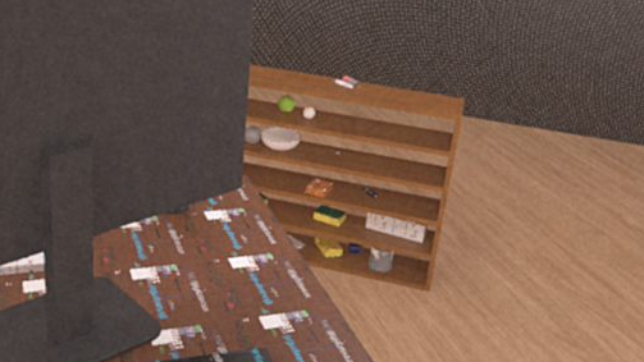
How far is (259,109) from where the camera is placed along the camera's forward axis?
286.0 cm

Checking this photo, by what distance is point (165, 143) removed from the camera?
1.015 meters

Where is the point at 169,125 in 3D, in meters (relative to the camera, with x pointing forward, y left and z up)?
(1.008, 0.205, 0.073)

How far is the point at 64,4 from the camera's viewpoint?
0.829 metres

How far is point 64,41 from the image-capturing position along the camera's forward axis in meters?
0.847

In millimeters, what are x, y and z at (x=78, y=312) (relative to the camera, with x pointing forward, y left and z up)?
(984, 317, -171)

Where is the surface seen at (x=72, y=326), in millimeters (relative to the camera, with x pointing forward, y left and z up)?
(985, 325, -189)

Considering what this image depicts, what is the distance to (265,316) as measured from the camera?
1107mm

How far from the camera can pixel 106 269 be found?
1165mm

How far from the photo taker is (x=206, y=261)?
1.217m

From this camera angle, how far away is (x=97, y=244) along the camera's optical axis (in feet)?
4.013

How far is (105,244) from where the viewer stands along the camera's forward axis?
1.226 metres
